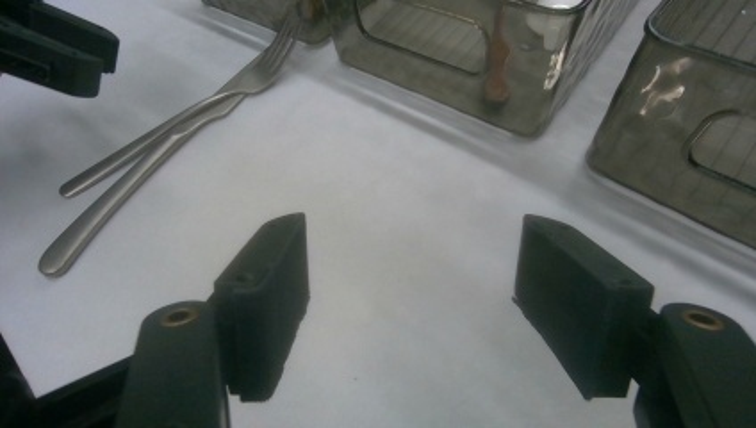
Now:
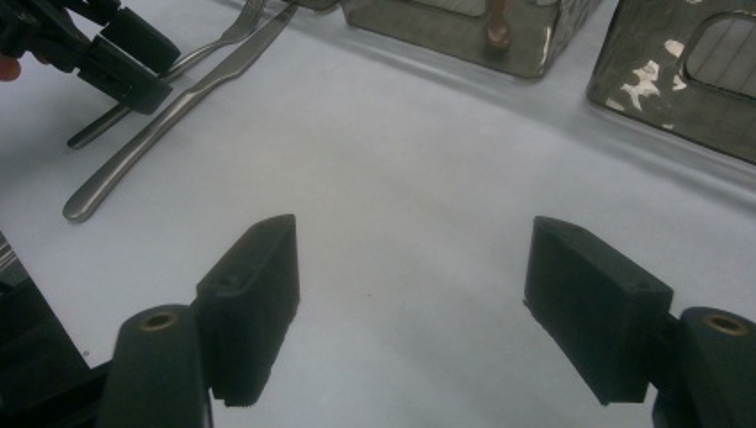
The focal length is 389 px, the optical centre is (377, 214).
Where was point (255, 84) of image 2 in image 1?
[243, 126]
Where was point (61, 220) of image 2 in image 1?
[37, 276]
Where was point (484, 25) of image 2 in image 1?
[481, 82]
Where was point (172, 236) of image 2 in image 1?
[152, 298]
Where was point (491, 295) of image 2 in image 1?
[481, 384]
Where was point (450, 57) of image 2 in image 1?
[446, 106]
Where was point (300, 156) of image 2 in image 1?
[288, 212]
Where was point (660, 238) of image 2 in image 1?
hidden
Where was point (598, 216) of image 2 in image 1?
hidden
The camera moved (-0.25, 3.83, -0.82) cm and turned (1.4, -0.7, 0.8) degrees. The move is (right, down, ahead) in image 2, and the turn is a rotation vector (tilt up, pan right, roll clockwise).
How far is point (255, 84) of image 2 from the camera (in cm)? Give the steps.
In image 1: (243, 126)
Lens distortion: small
With the camera's turn undone = (243, 126) rotated by (-1.4, 0.7, -0.8) degrees = (248, 138)
Parallax in y = 138 − 84 = 54 px
Pixels from centre = 138 − 214 = -76 px
Depth = (focal length × move down − pixels from centre × move ahead) / parallax = (389 × 3.83 − (-76) × (-0.82)) / 54 = (1489.87 − 62.32) / 54 = 1427.55 / 54 = 26.4 cm
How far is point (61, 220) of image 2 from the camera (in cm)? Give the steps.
In image 1: (37, 276)
Lens distortion: small
With the camera's turn undone = (37, 276) rotated by (-1.4, 0.7, -0.8) degrees = (45, 290)
Parallax in y = 290 − 220 = 70 px
Pixels from centre = 290 − 214 = 76 px
Depth = (focal length × move down − pixels from centre × move ahead) / parallax = (389 × 3.83 − 76 × (-0.82)) / 70 = (1489.87 − (-62.32)) / 70 = 1552.19 / 70 = 22.2 cm
